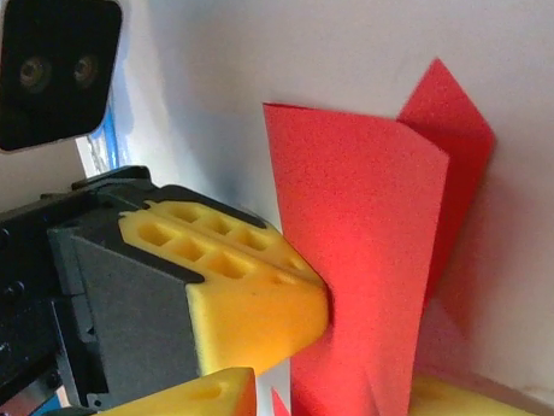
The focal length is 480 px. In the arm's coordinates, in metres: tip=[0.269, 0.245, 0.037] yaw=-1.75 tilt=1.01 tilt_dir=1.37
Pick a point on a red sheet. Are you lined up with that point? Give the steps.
Red sheet: at (361, 245)
Where the gripper would land if it went straight down: (417, 343)
Error right in the image ≈ -0.017 m
Error up in the image ≈ 0.019 m
Image right, in the arm's axes = (cos(yaw), sin(yaw)) = (cos(-1.75), sin(-1.75)) = (-0.178, -0.984)
Image up, in the arm's axes = (-sin(yaw), cos(yaw)) = (0.984, -0.178)
Move = error right × image right + error up × image up = -0.017 × (-0.178, -0.984) + 0.019 × (0.984, -0.178) = (0.022, 0.013) m
New position = tip + move = (0.269, 0.245) + (0.022, 0.013) = (0.291, 0.258) m
Length of the move = √(0.022² + 0.013²) = 0.026 m
Lined up (within 0.02 m)? 0.026 ≥ 0.02, so no
